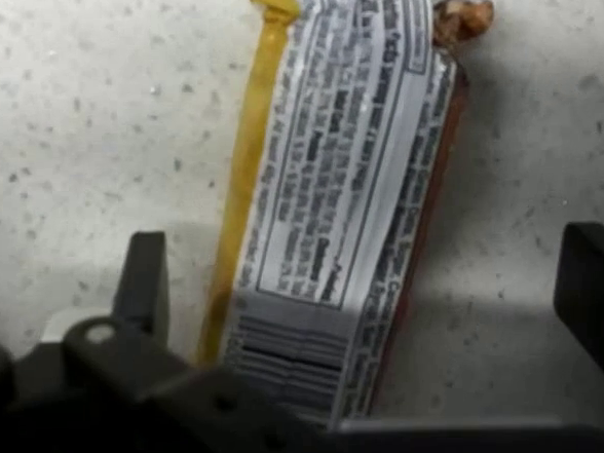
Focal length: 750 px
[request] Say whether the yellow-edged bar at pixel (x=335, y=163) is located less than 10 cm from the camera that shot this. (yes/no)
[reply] No.
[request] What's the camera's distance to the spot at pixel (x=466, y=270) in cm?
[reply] About 18.6 cm.
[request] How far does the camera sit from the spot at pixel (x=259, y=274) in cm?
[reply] About 15.5 cm.
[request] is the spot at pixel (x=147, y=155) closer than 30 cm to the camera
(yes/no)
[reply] Yes.
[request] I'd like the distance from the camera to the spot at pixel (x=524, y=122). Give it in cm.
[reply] About 17.4 cm.
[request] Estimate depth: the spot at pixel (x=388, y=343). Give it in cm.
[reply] About 16.3 cm.
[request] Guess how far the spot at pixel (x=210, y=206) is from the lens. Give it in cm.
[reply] About 17.5 cm.
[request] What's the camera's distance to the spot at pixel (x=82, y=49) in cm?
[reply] About 16.0 cm.
